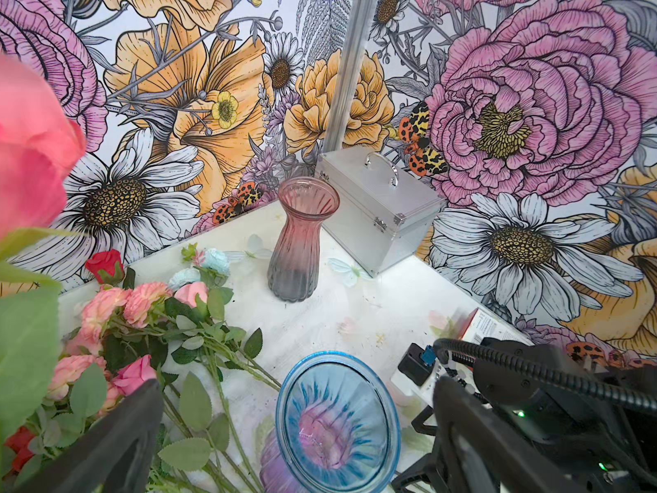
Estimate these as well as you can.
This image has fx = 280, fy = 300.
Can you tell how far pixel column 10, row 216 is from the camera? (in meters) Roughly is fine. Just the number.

0.07

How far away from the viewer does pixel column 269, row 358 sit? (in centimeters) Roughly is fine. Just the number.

47

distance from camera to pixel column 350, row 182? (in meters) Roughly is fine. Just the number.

0.61

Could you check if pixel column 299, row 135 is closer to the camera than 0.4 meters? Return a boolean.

False

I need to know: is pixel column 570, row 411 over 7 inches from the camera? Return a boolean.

True

